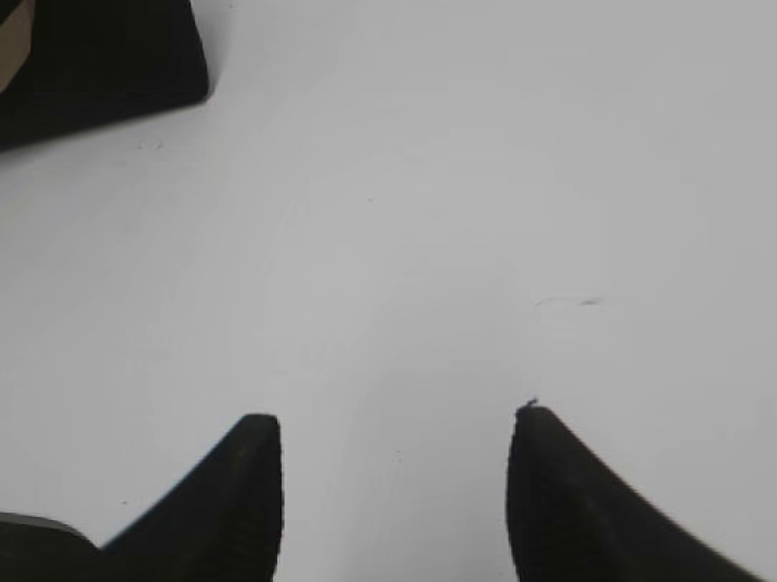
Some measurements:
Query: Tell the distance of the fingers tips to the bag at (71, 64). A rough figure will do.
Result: 39 cm
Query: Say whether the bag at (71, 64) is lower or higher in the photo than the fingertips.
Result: higher
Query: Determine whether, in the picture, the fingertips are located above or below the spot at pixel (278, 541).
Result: above
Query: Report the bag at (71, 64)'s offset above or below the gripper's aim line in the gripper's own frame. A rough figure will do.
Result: up by 4 cm
